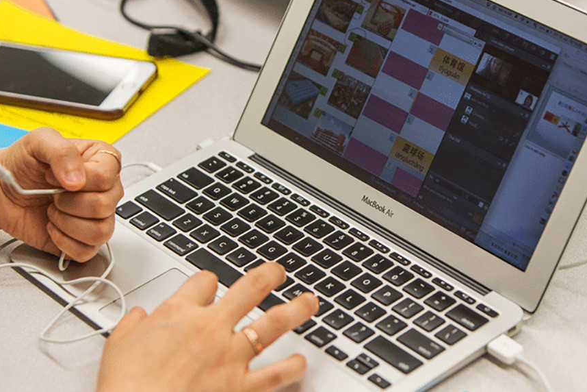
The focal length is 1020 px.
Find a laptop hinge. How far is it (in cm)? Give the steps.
Pixel: (371, 226)
Opposite edges: (251, 155), (487, 292)
Size in pixels = sqrt((487 - 251)^2 + (292 - 155)^2) = 273 px
Physical size ≈ 16.1 cm
Depth = focal length * physical size / size in pixels = 1020 * 16.1 / 273 = 60.2 cm
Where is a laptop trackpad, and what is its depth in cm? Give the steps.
Pixel: (148, 294)
Opposite edges: (102, 314), (186, 275)
Size in pixels = sqrt((186 - 102)^2 + (314 - 275)^2) = 93 px
Physical size ≈ 5.1 cm
Depth = focal length * physical size / size in pixels = 1020 * 5.1 / 93 = 55.9 cm
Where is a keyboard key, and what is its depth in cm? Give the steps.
Pixel: (214, 266)
Opposite edges: (189, 253), (237, 278)
Size in pixels = sqrt((237 - 189)^2 + (278 - 253)^2) = 54 px
Physical size ≈ 3.0 cm
Depth = focal length * physical size / size in pixels = 1020 * 3.0 / 54 = 56.7 cm
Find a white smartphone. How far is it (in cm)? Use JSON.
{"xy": [49, 78], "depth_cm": 71.1}
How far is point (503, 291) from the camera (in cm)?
56.1
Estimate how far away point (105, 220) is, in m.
0.563
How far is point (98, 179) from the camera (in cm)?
55.7
